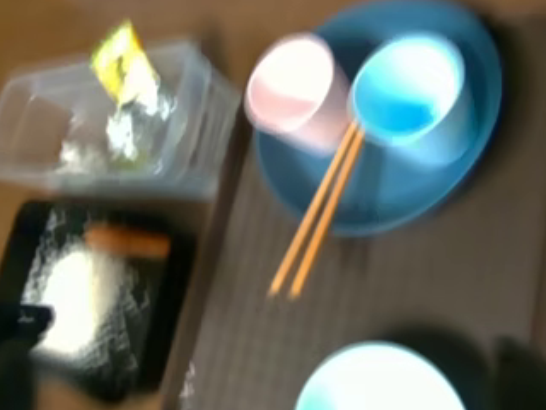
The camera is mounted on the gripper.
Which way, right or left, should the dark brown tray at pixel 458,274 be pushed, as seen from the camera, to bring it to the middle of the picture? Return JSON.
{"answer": "left"}
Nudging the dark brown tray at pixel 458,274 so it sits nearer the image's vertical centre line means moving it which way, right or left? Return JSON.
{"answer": "left"}
